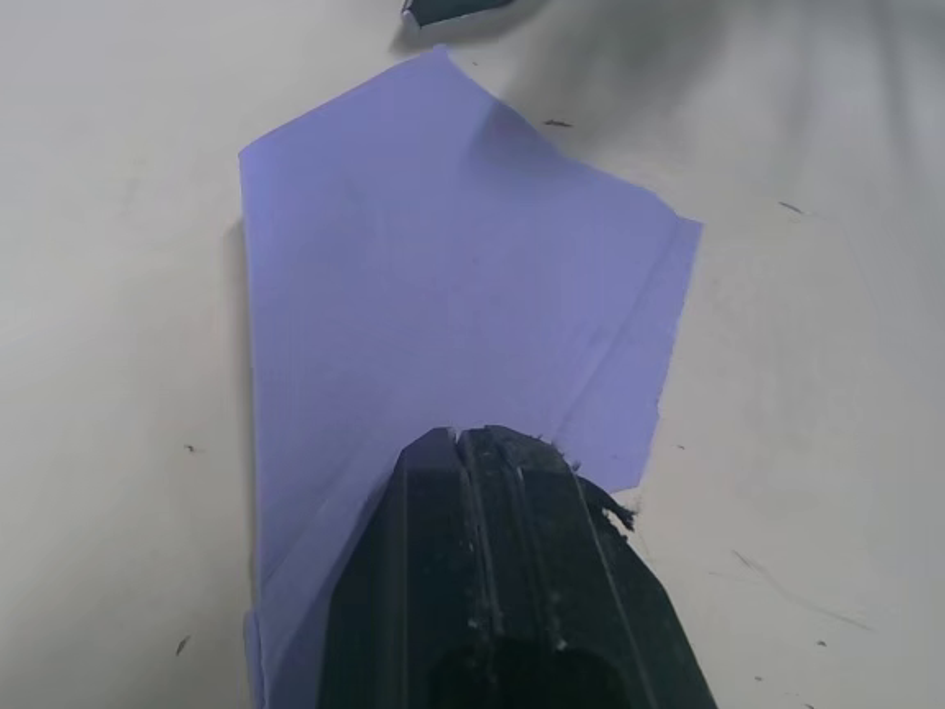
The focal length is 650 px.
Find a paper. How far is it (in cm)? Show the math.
Position in the image: (450, 274)
Edges: (254, 420), (656, 413)
Span in pixels = sqrt((656 - 254)^2 + (420 - 413)^2) = 402 px
Actual span ≈ 6.8 cm
Distance from the camera = focal length * actual span / span in pixels = 650 * 6.8 / 402 = 11.0 cm
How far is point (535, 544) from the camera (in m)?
0.064
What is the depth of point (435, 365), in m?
0.107
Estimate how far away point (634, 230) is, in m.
0.134
